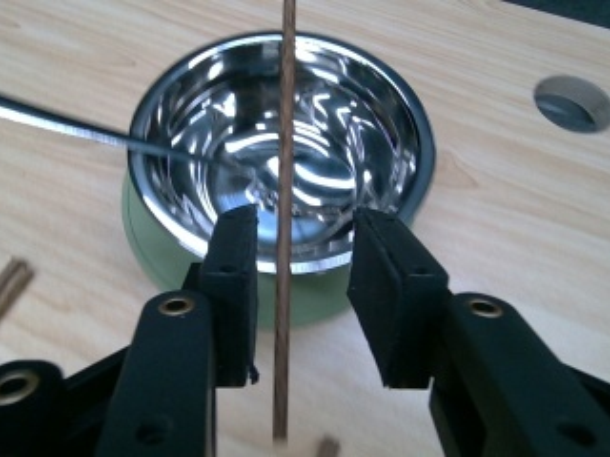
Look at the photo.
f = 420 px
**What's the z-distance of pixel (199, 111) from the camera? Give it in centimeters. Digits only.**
21.3

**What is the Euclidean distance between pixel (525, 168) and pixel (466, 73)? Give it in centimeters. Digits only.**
8.0

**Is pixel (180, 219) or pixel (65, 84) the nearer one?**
pixel (180, 219)

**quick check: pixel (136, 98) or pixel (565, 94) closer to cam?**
pixel (136, 98)

